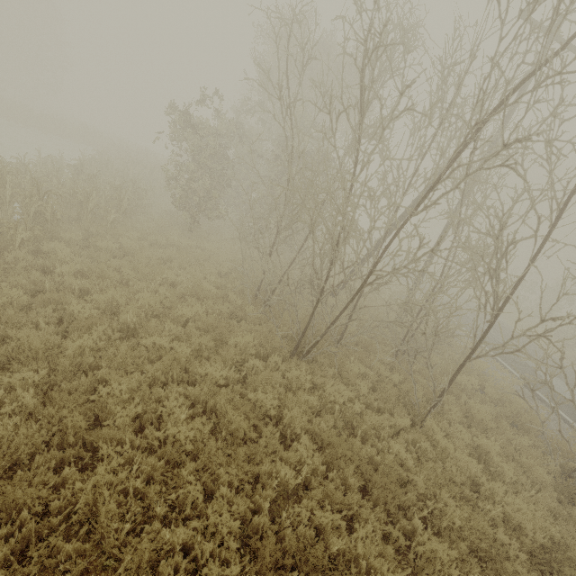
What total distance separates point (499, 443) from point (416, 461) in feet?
9.97

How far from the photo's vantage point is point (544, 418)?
31.0 ft

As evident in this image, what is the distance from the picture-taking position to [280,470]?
4.87 m

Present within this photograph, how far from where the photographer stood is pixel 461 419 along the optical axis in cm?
826

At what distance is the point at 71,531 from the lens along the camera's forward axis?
3465mm

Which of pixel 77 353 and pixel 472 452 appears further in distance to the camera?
pixel 472 452

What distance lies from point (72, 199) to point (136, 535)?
477 inches

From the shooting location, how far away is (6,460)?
3738mm

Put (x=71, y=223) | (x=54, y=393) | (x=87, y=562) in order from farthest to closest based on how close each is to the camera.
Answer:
(x=71, y=223)
(x=54, y=393)
(x=87, y=562)

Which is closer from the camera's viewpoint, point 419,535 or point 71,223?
point 419,535

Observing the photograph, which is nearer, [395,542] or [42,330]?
[395,542]

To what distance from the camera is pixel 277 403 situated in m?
5.80

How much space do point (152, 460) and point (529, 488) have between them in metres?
8.08

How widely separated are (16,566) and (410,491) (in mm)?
5901

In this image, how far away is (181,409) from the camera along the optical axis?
5.17 metres

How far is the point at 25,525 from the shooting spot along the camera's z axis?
3.23 meters

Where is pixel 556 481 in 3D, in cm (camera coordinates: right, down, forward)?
(694, 499, 744)

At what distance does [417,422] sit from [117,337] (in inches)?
301

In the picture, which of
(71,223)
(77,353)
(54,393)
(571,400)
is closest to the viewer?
(54,393)

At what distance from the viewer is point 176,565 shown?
343cm

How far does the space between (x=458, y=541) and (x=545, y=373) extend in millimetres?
4613

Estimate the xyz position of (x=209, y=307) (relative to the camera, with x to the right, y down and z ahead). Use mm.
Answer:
(-2335, 574, 8539)

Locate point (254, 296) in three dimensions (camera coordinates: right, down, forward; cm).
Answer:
(-122, 31, 1043)
